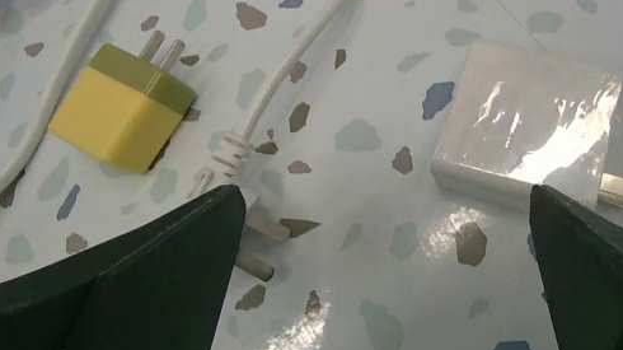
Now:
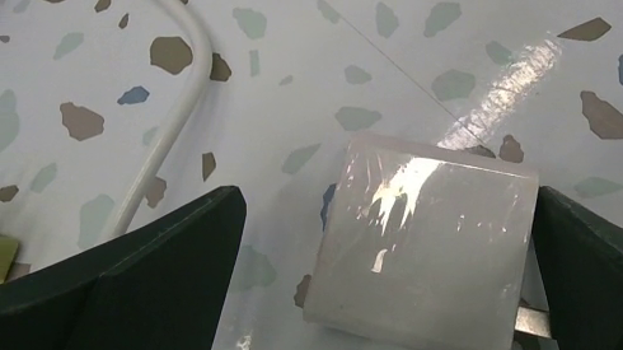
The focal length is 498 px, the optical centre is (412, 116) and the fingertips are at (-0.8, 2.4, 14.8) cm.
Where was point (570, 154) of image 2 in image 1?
out of view
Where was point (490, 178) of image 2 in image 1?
[584, 75]
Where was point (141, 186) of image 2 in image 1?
[287, 66]
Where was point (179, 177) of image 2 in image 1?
[317, 64]
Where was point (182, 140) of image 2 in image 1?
[322, 37]
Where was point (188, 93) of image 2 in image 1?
[332, 4]
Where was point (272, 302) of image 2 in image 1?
[377, 163]
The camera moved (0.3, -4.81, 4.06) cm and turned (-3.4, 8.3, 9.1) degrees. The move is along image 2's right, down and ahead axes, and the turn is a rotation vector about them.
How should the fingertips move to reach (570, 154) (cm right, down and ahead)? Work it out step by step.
Same point in image 1: out of view, so can't triangulate
Depth by eye: about 16.5 cm
Right of the camera = (x - centre x) * depth / focal length = (570 - 412) * 16.5 / 498 = 5.2 cm
Down from the camera = (y - centre y) * depth / focal length = (154 - 116) * 16.5 / 498 = 1.3 cm
Offset = (right, down, depth) - fingertips = (5.2, 1.3, 16.5) - (-0.8, 2.4, 14.8) = (6.0, -1.1, 1.7) cm
Is that point where the fingertips would close? no
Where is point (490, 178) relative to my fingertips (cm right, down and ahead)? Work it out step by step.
Same point in image 1: (584, 75)
Lens distortion: small
With the camera's turn undone = (584, 75) rotated by (3.4, -8.3, -9.1) degrees = (497, 27)
Parallax in y = 27 - 178 = -151 px
Pixels from centre = 27 - 116 = -89 px
Depth = (focal length * move down - pixels from centre * move ahead) / parallax = (498 * (-4.81) - (-89) * 4.06) / (-151) = (-2395.38 - (-361.34)) / (-151) = -2034.04 / (-151) = 13.5 cm
Right of the camera = (x - centre x) * depth / focal length = (490 - 412) * 13.5 / 498 = 2.1 cm
Down from the camera = (y - centre y) * depth / focal length = (178 - 116) * 13.5 / 498 = 1.7 cm
Offset = (right, down, depth) - fingertips = (2.1, 1.7, 13.5) - (-0.8, 2.4, 14.8) = (2.9, -0.7, -1.3) cm
Is that point where the fingertips would close? maybe
